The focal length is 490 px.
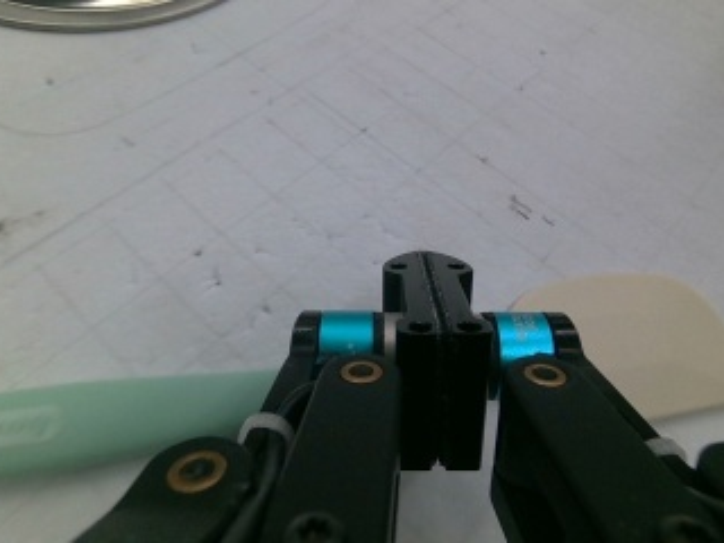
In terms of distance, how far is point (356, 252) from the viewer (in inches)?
5.46

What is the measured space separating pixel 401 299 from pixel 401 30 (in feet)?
0.47

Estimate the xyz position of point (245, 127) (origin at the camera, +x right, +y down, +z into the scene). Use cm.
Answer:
(-3.8, -4.6, 15.9)

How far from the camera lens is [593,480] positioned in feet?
0.16

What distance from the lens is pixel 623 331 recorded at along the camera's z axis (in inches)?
5.23

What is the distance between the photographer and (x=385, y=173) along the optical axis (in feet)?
0.51

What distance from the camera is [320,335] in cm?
8.1

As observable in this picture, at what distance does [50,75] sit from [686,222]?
0.701 ft

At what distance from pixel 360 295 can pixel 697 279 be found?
0.10 m

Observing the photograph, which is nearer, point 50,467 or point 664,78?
point 50,467

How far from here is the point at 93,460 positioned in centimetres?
10.5

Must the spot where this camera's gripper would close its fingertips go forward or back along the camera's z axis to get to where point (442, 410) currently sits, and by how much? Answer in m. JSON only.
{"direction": "back", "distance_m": 0.036}

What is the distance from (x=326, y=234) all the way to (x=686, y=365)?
0.10 m

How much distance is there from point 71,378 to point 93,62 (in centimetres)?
11.4

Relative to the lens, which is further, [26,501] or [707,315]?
[707,315]

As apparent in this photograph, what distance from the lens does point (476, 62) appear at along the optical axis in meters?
0.19

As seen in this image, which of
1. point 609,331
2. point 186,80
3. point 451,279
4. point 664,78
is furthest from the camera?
point 664,78

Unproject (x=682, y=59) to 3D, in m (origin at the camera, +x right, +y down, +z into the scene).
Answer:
(0.135, -0.089, 0.201)

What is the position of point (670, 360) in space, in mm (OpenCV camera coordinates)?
(83, 24, 129)

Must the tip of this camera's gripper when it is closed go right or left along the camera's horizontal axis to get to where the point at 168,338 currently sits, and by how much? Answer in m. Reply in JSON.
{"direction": "left", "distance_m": 0.060}

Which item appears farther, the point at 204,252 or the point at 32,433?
the point at 204,252

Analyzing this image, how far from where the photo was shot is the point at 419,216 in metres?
0.15

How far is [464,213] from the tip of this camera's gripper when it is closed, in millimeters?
47

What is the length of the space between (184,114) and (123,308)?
7.0 centimetres

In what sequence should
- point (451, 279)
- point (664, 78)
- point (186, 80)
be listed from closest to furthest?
1. point (451, 279)
2. point (186, 80)
3. point (664, 78)

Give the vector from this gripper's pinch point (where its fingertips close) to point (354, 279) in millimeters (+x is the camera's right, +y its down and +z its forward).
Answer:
(-15, -5, 21)

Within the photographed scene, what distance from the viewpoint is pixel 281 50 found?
0.18 meters
